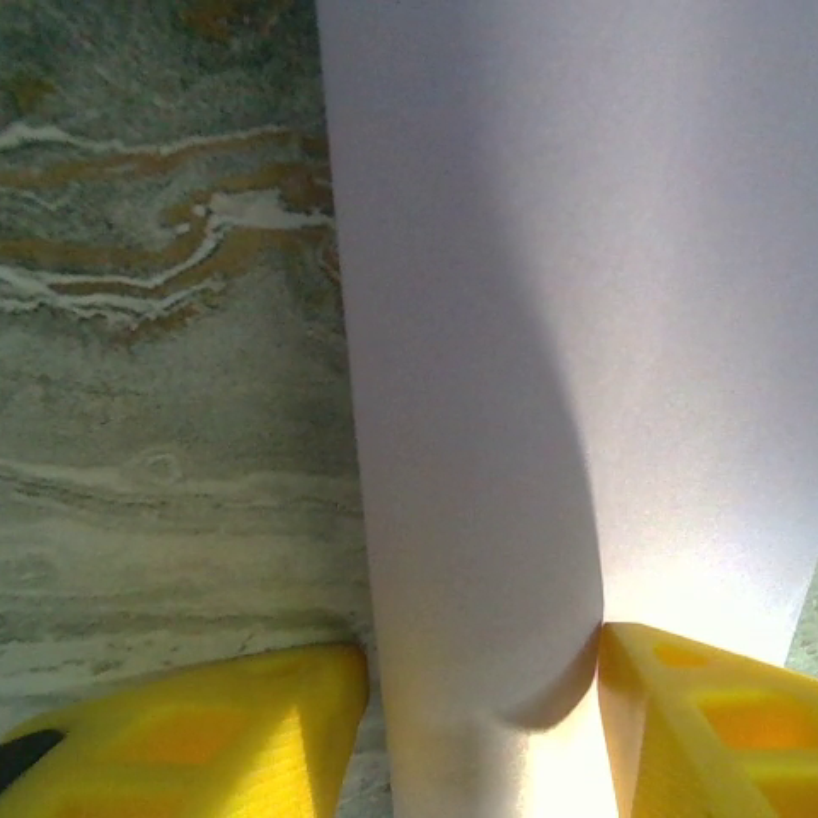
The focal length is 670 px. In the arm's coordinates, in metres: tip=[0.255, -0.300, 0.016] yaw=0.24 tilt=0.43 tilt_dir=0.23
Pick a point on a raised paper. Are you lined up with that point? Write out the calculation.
Raised paper: at (619, 256)
Where the gripper would land: (466, 661)
Gap right in the image ≈ 0.020 m
Gap up in the image ≈ 0.054 m
Image right, in the arm's axes = (cos(yaw), sin(yaw)) = (cos(0.24), sin(0.24)) = (0.971, 0.238)
Image up, in the arm's axes = (-sin(yaw), cos(yaw)) = (-0.238, 0.971)
Move = gap right * image right + gap up * image up = 0.020 * (0.971, 0.238) + 0.054 * (-0.238, 0.971) = (0.007, 0.057) m
Goal = tip + move = (0.255, -0.300) + (0.007, 0.057) = (0.262, -0.243) m
Distance to move = sqrt(0.007^2 + 0.057^2) = 0.057 m
Lined up (within 0.02 m)? 0.057 >= 0.02, so no
